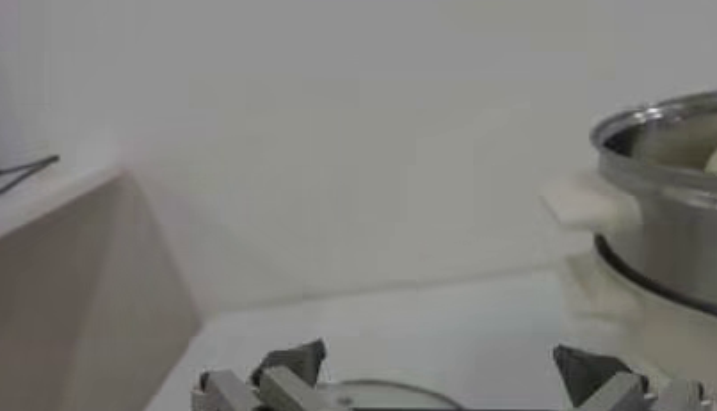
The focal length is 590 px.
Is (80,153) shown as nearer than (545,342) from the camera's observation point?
No

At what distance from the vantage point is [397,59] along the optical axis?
2.108 feet

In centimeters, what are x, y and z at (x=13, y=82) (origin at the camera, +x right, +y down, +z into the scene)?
(-39.0, -13.9, 70.7)

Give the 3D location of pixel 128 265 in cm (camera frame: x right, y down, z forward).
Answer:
(-28.2, 7.5, 75.6)

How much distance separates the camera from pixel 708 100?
42.8 cm

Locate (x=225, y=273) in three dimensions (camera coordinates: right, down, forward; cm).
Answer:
(-16.2, 8.4, 74.4)

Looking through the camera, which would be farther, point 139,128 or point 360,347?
point 139,128

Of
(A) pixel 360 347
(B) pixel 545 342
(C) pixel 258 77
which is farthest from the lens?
(C) pixel 258 77

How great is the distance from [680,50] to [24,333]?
0.869m

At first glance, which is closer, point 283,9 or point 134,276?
point 283,9

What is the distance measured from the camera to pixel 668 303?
300 mm

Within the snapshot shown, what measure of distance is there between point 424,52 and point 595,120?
20.5cm

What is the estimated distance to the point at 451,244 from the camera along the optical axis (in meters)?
0.696

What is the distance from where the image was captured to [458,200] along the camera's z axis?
26.76 inches

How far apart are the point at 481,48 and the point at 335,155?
20.3 centimetres

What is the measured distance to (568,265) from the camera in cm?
39.7

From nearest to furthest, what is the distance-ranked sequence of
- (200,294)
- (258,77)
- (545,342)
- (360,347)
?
(545,342) → (360,347) → (258,77) → (200,294)

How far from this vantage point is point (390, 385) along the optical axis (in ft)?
1.719

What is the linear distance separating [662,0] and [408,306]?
0.427 meters

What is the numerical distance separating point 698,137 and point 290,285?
0.488 metres

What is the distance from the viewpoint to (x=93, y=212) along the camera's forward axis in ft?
2.427

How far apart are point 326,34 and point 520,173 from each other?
26.7cm

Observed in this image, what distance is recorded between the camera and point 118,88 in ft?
2.274
